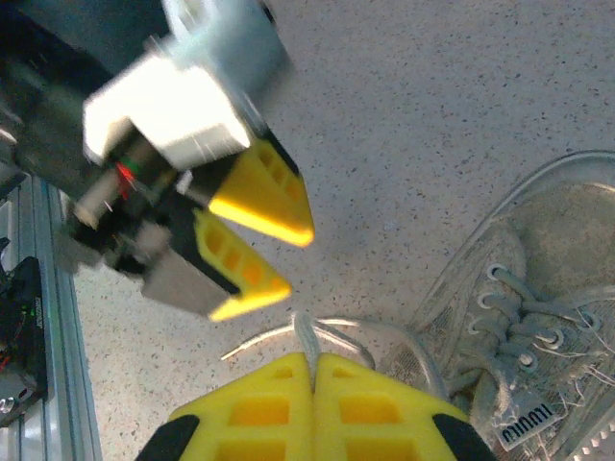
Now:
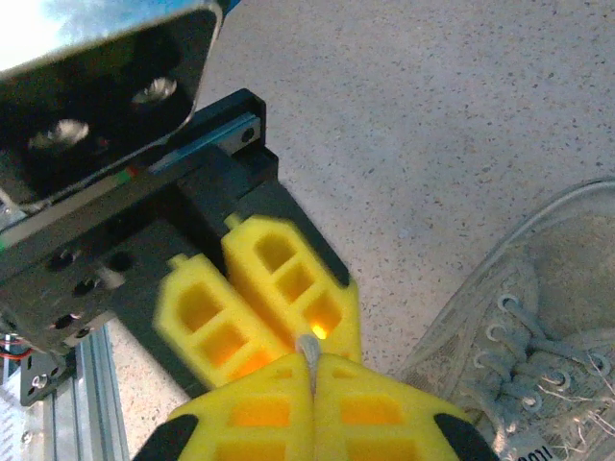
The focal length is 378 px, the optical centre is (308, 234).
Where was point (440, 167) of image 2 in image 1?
[421, 162]
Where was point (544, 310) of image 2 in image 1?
[532, 279]
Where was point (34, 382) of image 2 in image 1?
[0, 406]
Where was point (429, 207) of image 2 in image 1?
[412, 200]
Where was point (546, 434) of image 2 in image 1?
[544, 392]
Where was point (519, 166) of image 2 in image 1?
[495, 156]
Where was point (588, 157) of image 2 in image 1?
[558, 145]
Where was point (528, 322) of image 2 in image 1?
[518, 286]
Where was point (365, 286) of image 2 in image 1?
[353, 279]
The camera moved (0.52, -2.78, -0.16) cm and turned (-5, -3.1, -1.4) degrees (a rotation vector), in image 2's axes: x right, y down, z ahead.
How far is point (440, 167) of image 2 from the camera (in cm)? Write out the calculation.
In image 1: (421, 162)
Lens distortion: small
Without the rotation = (421, 162) rotated by (5, 3.1, 1.4) degrees = (449, 129)
Parallax in y = 129 − 167 = -38 px
Pixels from centre = 129 − 234 = -105 px
Depth = (focal length × move down − pixels from centre × move ahead) ÷ parallax = (378 × (-2.78) − (-105) × (-0.16)) ÷ (-38) = (-1050.84 − 16.8) ÷ (-38) = -1067.64 ÷ (-38) = 28.1 cm
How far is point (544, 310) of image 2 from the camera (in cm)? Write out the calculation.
In image 1: (532, 279)
Lens distortion: small
Without the rotation = (532, 279) rotated by (5, 3.1, 1.4) degrees = (558, 253)
Parallax in y = 253 − 310 = -57 px
Pixels from centre = 253 − 234 = 19 px
Depth = (focal length × move down − pixels from centre × move ahead) ÷ parallax = (378 × (-2.78) − 19 × (-0.16)) ÷ (-57) = (-1050.84 − (-3.04)) ÷ (-57) = -1047.8 ÷ (-57) = 18.4 cm
